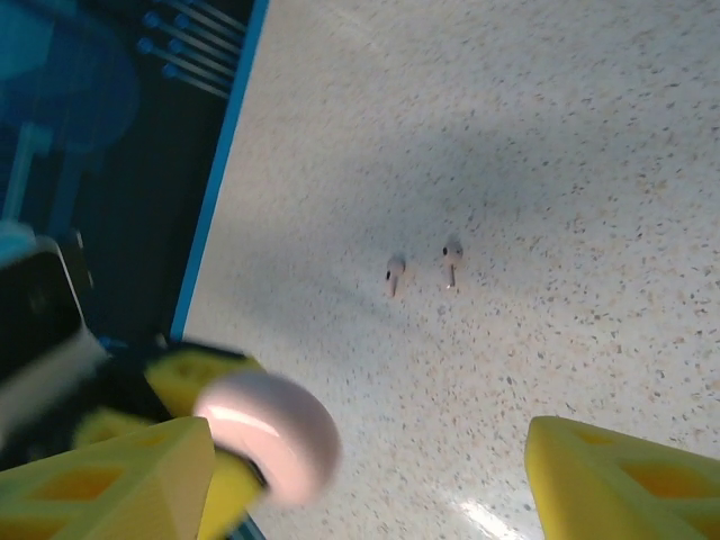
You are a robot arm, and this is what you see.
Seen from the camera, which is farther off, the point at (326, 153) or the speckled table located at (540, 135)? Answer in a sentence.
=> The point at (326, 153) is the farther one.
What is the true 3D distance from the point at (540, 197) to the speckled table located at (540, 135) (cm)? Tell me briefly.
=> Looks like 4.4 centimetres.
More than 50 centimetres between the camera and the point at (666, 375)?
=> nope
